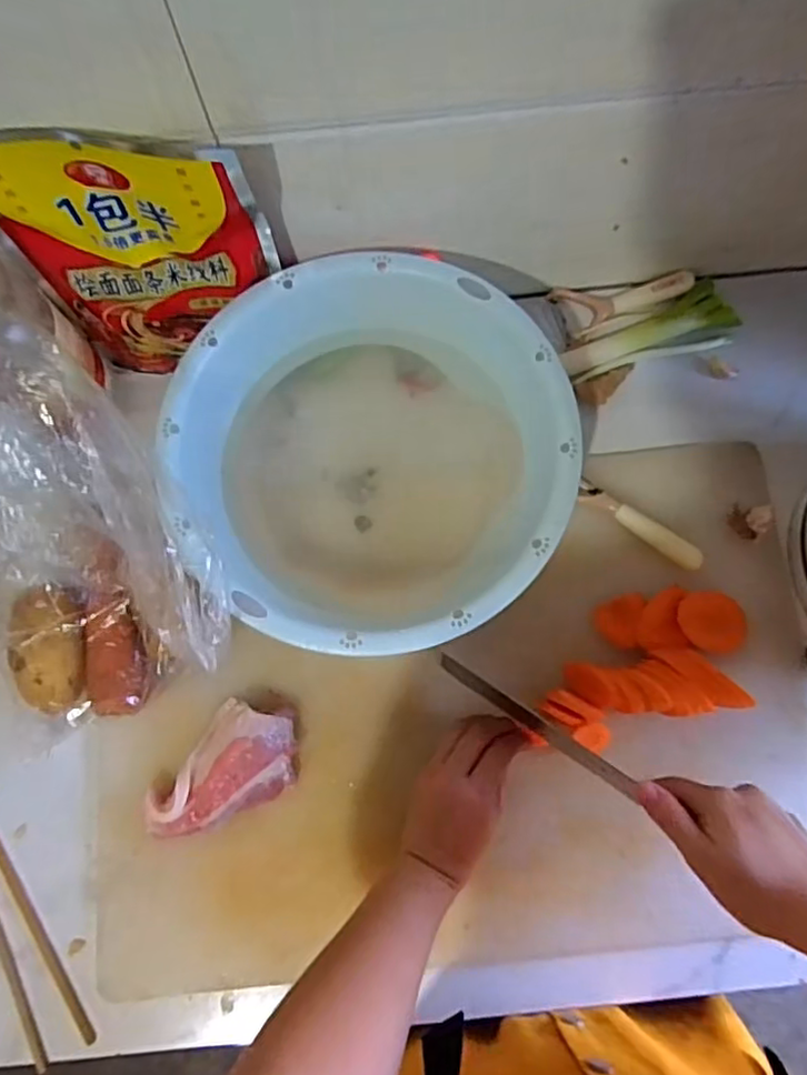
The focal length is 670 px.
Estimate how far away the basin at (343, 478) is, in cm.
55.5
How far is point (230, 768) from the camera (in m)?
0.532
